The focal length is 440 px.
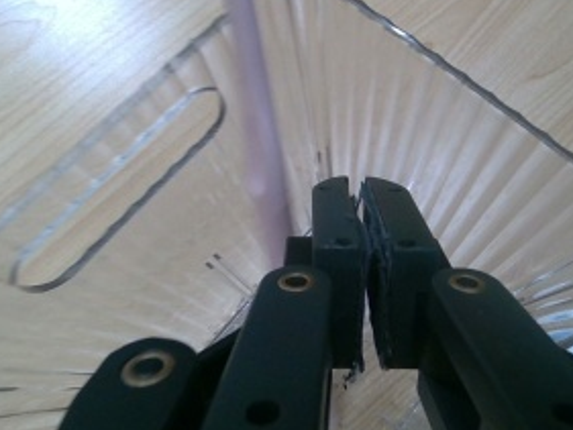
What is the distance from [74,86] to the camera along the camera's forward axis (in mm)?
236

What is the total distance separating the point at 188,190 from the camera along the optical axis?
0.205m

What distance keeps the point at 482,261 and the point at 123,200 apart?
0.524ft

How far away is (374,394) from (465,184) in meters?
0.096

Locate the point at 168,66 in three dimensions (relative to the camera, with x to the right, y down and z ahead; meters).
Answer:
(-0.059, -0.076, 0.233)

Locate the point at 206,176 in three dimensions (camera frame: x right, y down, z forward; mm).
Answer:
(-36, -18, 207)

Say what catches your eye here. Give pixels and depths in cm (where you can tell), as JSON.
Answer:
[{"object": "clear ribbed cup", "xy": [510, 172]}, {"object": "pink toothbrush handle", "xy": [257, 111], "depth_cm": 21.6}]

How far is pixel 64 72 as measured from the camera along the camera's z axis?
0.789 feet

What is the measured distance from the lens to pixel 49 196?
0.702 feet

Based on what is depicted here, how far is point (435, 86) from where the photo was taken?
0.208 metres

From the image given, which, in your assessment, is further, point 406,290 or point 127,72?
point 127,72

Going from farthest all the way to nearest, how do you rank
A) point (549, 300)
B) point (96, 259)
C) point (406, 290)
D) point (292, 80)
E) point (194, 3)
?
1. point (194, 3)
2. point (292, 80)
3. point (96, 259)
4. point (549, 300)
5. point (406, 290)

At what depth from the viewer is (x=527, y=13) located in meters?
0.216

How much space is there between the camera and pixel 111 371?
6.2 cm

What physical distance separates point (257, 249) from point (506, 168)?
0.377 feet

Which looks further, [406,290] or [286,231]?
[286,231]

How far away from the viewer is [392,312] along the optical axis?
83mm

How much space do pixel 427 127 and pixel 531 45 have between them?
0.071 metres
